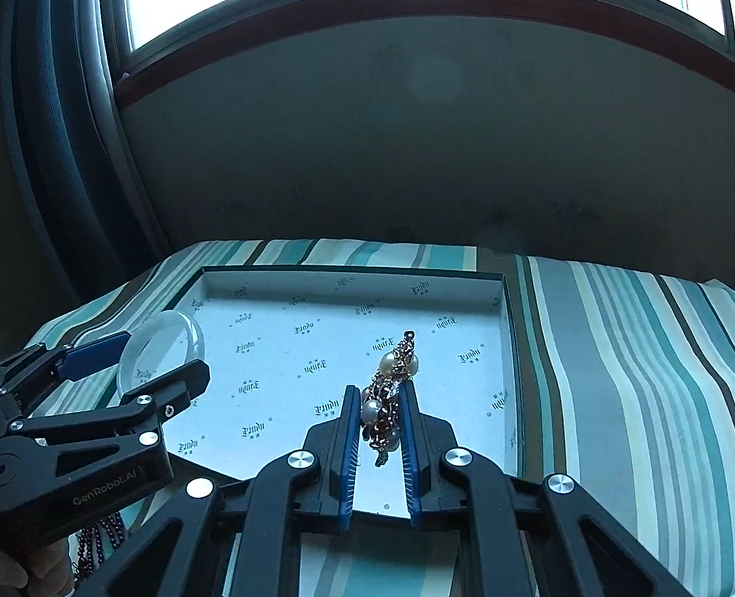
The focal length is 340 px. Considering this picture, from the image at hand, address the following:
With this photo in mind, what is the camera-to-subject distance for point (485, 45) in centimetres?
39.5

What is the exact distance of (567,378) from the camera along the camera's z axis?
0.22 meters

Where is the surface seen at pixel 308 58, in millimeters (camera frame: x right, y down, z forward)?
(-110, -429, 473)

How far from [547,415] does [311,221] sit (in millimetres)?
617

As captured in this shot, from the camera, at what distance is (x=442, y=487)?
70 mm

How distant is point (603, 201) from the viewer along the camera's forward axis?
0.50 meters

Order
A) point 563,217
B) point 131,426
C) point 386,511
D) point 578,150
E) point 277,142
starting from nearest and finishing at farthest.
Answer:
1. point 131,426
2. point 386,511
3. point 578,150
4. point 563,217
5. point 277,142

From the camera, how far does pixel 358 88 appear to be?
19.63 inches

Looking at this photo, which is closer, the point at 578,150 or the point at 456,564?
the point at 456,564

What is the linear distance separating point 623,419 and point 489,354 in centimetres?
12.4

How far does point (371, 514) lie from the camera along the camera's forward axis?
14.0 centimetres

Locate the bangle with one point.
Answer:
[197, 337]

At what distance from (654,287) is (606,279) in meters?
0.08

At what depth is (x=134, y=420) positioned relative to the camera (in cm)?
9.6

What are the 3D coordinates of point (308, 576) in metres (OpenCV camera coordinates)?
(-0.036, 0.157, 0.138)

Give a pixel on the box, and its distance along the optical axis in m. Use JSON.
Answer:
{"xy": [354, 277], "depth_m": 0.310}

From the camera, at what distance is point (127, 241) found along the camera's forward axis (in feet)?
2.31

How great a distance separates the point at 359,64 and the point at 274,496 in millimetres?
601

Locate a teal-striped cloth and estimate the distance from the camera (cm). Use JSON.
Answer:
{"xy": [647, 383], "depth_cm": 19.8}

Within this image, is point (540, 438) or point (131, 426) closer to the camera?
point (131, 426)
